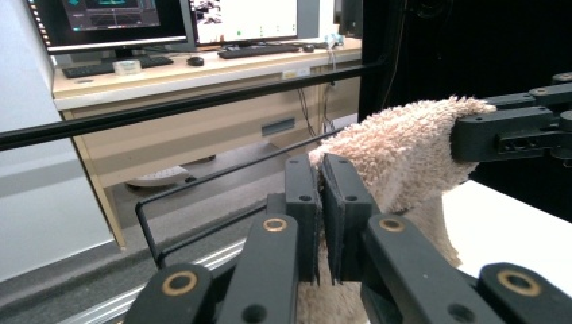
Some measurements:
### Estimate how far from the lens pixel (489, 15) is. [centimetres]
Around 118.3 cm

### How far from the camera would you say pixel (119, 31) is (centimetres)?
Around 136.2 cm

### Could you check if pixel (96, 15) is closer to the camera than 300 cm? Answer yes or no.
Yes

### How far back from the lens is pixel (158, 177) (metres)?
Around 1.694 m

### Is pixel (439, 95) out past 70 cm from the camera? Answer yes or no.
Yes

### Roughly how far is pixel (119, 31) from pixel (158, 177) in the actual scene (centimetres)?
Around 77.6 cm

